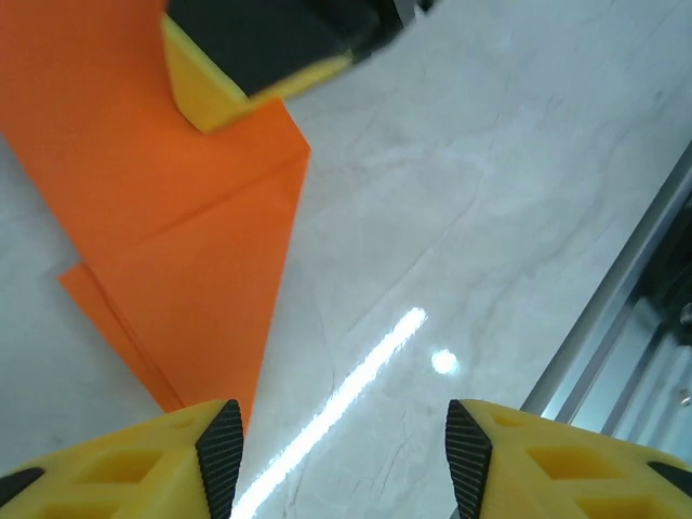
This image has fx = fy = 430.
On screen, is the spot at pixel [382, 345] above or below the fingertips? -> above
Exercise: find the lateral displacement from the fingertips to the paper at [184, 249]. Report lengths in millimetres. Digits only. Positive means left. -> +57
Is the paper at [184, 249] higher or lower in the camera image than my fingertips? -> higher
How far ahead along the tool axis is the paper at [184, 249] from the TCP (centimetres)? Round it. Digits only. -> 7
